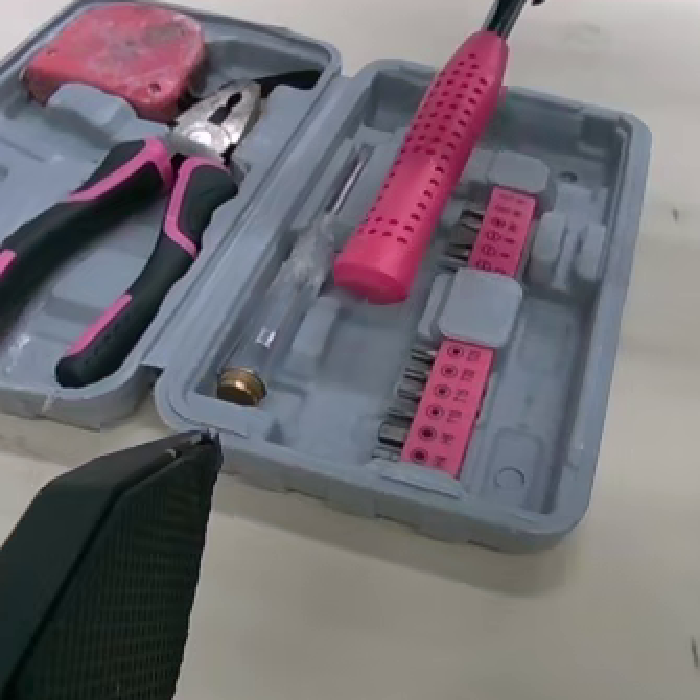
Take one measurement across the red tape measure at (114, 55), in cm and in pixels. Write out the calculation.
Real size ≈ 6.0 cm
Endpoints: (47, 45), (202, 70)
Size in pixels = √((202 - 47)² + (70 - 45)²) = 157 px
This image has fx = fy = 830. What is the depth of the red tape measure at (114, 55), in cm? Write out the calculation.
Distance = focal length · real size / size in pixels = 830 · 6.0 / 157 = 31.7 cm
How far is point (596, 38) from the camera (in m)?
0.411
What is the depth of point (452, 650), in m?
0.201
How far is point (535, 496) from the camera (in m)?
0.221
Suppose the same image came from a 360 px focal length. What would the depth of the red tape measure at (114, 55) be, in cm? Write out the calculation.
Distance = focal length · real size / size in pixels = 360 · 6.0 / 157 = 13.8 cm
